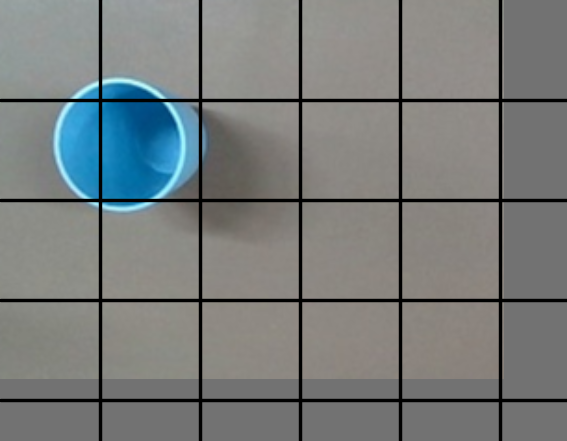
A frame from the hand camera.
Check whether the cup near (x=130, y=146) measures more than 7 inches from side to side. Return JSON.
{"estimate": false}
